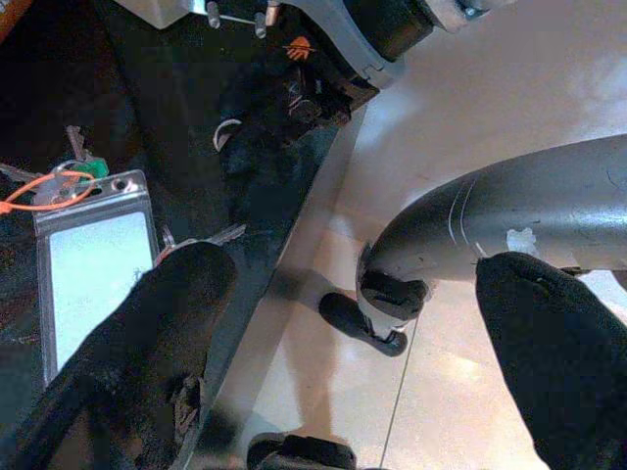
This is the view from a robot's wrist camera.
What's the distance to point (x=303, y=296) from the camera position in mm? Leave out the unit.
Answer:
839
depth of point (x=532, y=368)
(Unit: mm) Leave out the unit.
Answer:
77
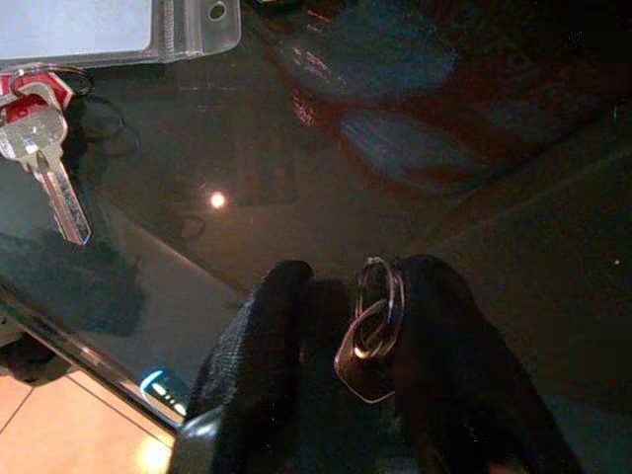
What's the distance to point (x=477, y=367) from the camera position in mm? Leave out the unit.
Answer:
63
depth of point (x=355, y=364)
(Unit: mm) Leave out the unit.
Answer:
88
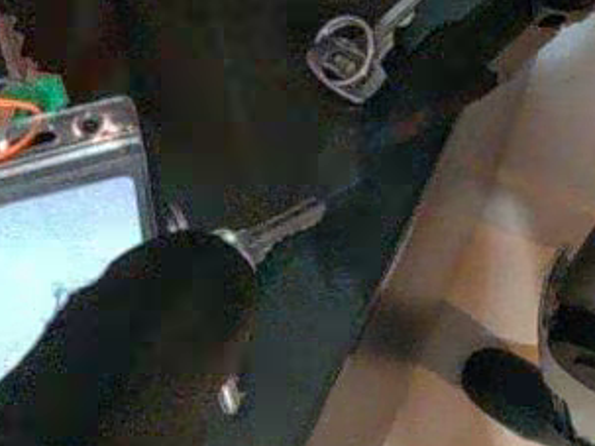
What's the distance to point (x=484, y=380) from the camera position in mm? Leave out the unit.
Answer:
809
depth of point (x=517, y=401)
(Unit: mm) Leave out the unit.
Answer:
792
